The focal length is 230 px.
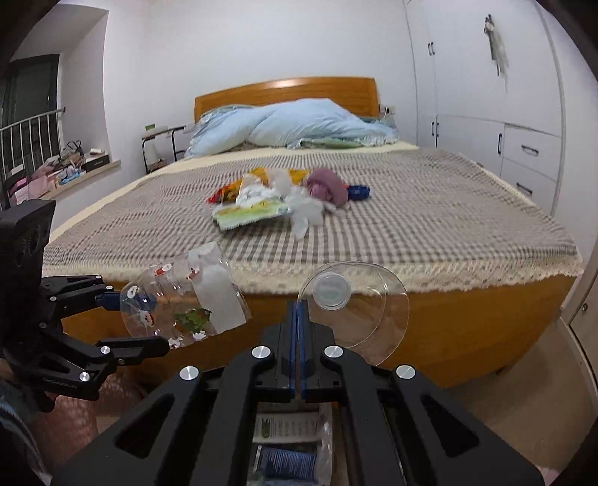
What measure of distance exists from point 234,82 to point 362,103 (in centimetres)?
125.4

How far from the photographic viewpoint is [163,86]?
1756mm

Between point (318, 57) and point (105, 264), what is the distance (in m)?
2.329

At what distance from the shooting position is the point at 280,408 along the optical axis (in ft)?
1.280

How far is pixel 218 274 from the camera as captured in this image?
0.144 m

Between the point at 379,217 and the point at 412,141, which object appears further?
the point at 412,141

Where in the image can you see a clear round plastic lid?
[355,303]

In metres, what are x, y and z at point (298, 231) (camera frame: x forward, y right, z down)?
(0.316, 0.001, -0.022)

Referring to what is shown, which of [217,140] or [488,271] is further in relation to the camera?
[217,140]

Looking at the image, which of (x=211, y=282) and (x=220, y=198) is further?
(x=220, y=198)

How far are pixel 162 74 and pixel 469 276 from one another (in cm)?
299.6

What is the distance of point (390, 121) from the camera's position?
5.816ft

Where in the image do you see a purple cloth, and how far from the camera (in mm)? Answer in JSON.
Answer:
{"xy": [325, 185], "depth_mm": 363}

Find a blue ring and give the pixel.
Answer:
[359, 193]

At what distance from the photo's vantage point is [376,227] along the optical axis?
1.051 ft

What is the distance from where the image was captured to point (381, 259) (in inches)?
10.02

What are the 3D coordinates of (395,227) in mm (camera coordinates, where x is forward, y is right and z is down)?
(314, 142, -30)

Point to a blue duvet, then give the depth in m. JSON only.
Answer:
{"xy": [299, 125], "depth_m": 1.179}

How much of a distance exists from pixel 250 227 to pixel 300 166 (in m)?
0.484

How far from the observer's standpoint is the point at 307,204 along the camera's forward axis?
329 millimetres

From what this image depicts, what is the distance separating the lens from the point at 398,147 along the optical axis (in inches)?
44.18
